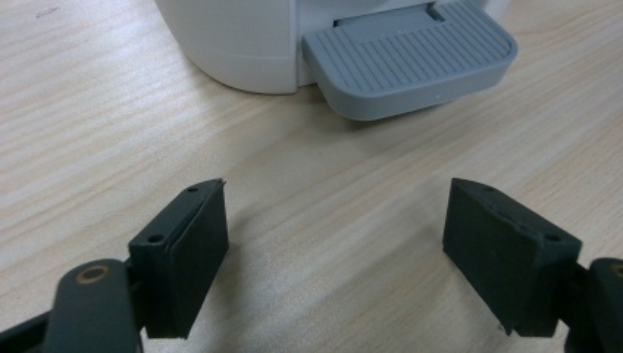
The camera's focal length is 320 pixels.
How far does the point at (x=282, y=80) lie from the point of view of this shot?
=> 13.1 centimeters.
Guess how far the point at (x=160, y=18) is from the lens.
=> 17.0 centimeters.
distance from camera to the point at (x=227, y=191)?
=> 11.9 centimeters.
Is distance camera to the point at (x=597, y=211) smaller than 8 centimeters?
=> No.
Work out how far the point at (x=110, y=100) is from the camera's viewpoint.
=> 14.0 centimeters.
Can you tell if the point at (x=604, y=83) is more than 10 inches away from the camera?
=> No.
